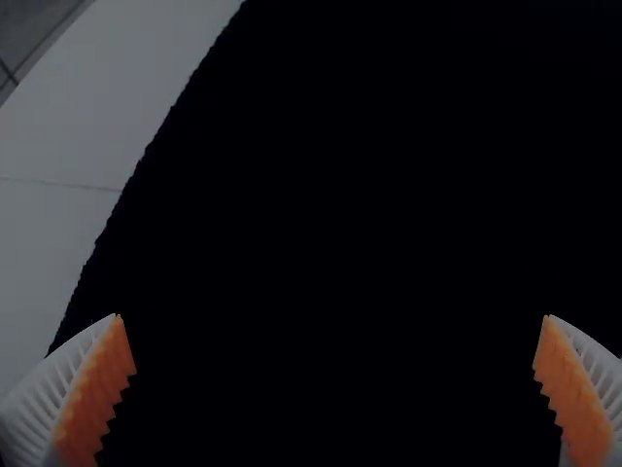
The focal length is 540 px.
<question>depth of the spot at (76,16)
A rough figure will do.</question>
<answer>~200 cm</answer>
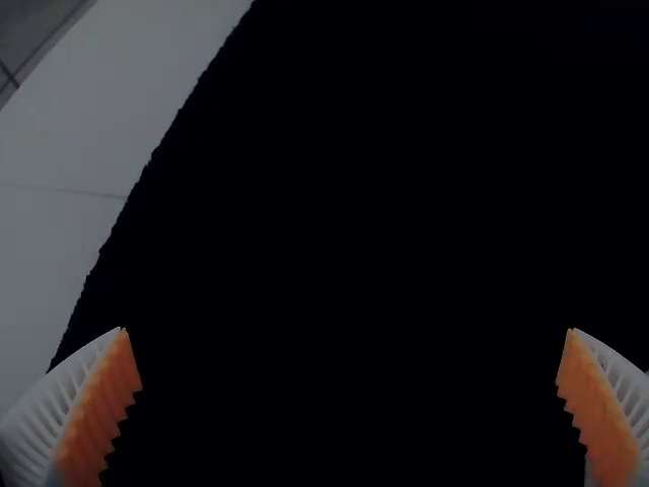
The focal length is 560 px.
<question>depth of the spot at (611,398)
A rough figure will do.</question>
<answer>~10 cm</answer>
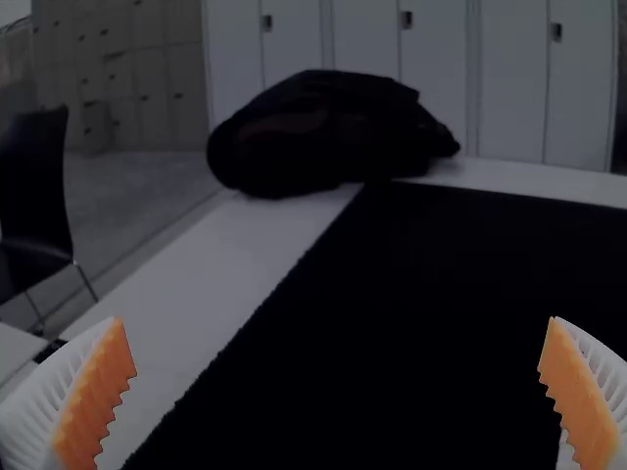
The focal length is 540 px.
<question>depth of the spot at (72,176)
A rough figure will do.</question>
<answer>~384 cm</answer>
